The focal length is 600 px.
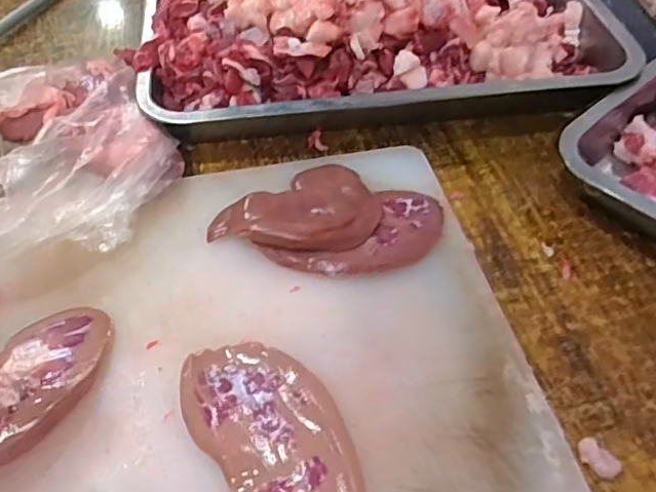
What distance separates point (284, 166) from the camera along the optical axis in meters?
0.46

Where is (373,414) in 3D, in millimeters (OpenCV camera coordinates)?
(22, 91, 343)

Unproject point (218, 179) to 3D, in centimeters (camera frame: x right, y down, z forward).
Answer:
(-8.4, -5.0, 44.2)

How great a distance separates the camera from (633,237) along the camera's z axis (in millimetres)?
443

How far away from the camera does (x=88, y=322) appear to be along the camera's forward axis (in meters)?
0.36

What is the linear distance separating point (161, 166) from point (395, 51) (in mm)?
210

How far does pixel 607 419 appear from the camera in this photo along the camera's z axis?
1.178ft

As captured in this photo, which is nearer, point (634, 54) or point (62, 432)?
point (62, 432)

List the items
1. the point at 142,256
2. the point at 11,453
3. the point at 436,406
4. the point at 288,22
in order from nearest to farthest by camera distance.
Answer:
1. the point at 11,453
2. the point at 436,406
3. the point at 142,256
4. the point at 288,22

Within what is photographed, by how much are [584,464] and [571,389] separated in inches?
1.66

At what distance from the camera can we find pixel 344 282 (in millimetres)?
390

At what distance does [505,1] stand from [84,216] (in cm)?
39.1

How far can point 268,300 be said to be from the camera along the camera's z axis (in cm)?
38.0

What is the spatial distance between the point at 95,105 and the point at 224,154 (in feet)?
0.35

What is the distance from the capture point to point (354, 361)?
36.2cm

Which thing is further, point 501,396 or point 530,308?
point 530,308

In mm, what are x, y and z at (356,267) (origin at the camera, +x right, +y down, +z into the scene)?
(16, 13, 395)

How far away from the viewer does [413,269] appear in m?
0.40

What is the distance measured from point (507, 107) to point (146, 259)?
0.32 metres

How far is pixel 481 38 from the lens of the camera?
509 millimetres

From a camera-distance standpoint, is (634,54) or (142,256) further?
(634,54)

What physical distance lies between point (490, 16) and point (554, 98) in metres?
0.08

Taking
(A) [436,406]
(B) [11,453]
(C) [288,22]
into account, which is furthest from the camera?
(C) [288,22]
